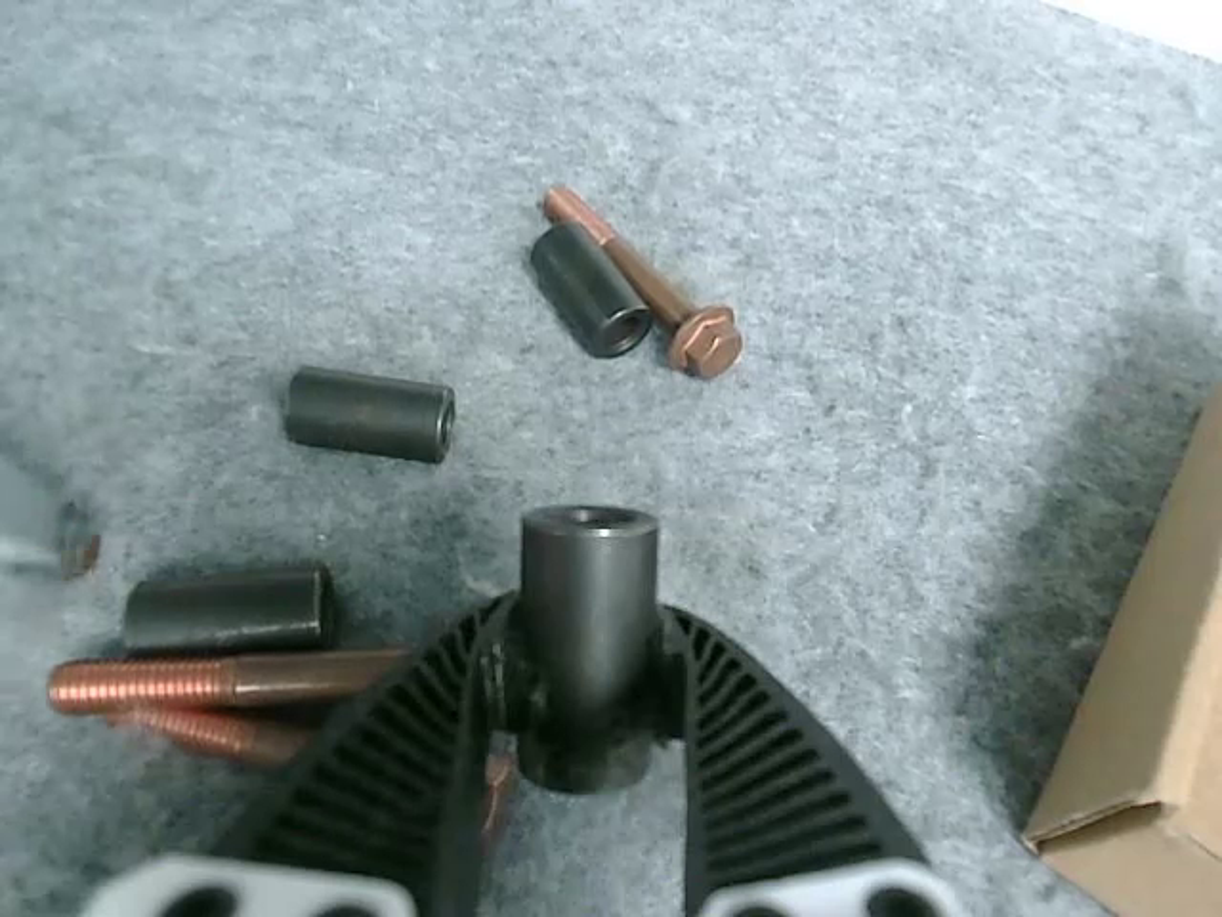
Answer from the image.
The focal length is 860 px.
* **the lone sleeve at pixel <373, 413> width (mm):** 17
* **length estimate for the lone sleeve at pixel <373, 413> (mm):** 35
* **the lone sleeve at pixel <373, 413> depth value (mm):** 183
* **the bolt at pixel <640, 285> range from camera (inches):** 8.6
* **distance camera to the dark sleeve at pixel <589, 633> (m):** 0.113
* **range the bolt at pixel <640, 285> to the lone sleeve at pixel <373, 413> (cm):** 7.6
